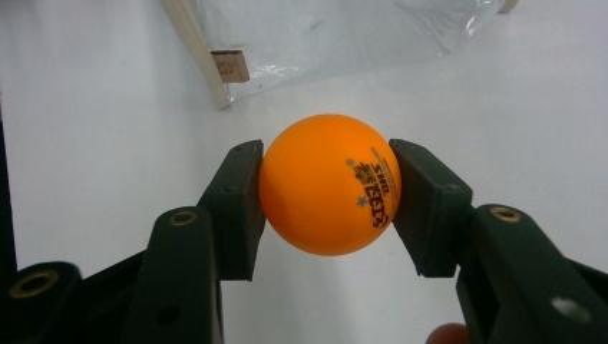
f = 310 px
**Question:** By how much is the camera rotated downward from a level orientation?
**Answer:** Approximately 79°

